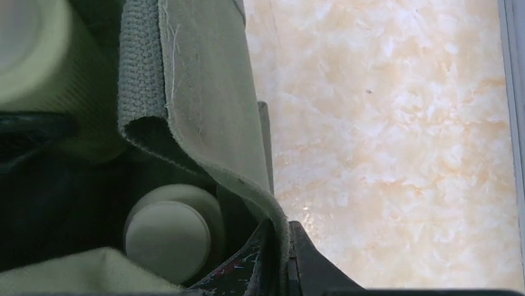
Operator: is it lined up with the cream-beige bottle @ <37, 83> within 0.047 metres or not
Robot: No.
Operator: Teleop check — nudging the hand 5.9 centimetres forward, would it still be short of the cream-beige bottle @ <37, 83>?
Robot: No.
